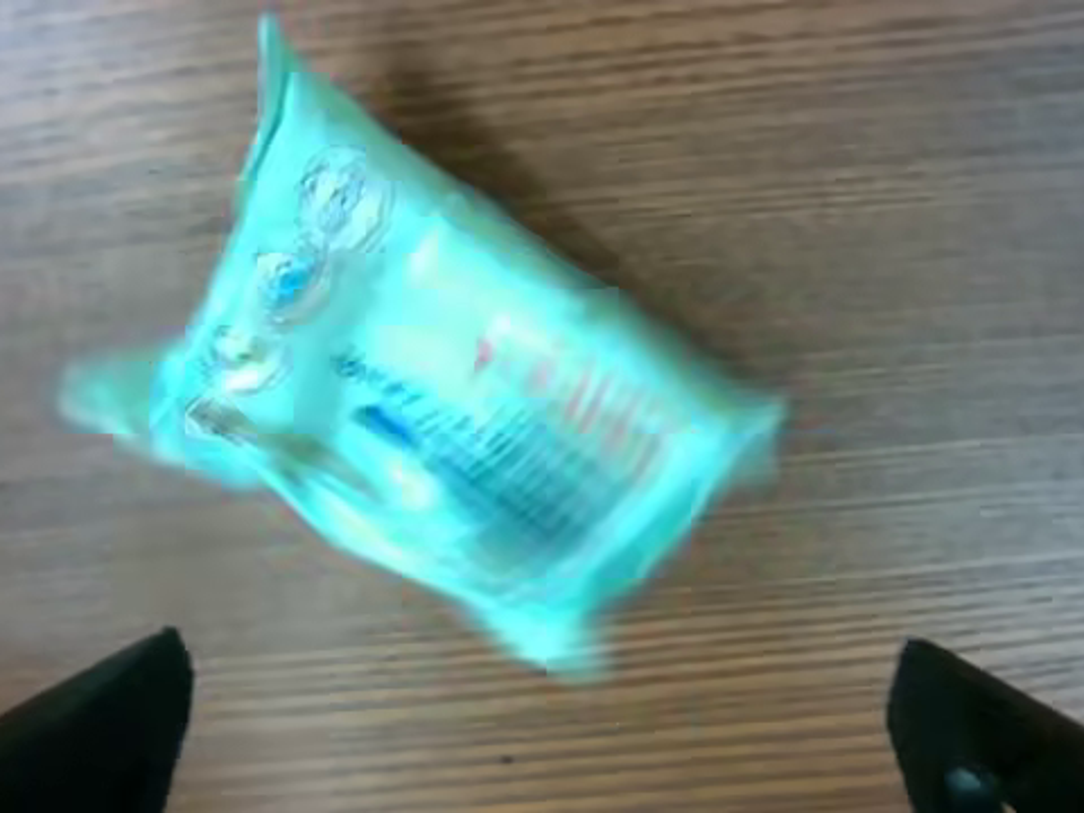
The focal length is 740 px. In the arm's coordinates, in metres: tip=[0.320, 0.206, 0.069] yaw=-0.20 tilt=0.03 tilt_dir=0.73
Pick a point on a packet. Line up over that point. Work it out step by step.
Packet: pixel (443, 430)
Where the gripper would land: (535, 482)
Gap right in the picture ≈ -0.017 m
Gap up in the picture ≈ 0.011 m
Picture right, in the arm's axes = (cos(yaw), sin(yaw)) = (cos(-0.20), sin(-0.20)) = (0.980, -0.199)
Picture up, in the arm's axes = (-sin(yaw), cos(yaw)) = (0.199, 0.980)
Move = gap right × picture right + gap up × picture up = -0.017 × (0.980, -0.199) + 0.011 × (0.199, 0.980) = (-0.014, 0.014) m
Goal = tip + move = (0.320, 0.206) + (-0.014, 0.014) = (0.306, 0.220) m
Distance to move = √((-0.014)² + 0.014²) = 0.01980 m
Lined up already (within 0.02 m)? 0.01980 < 0.02, so yes
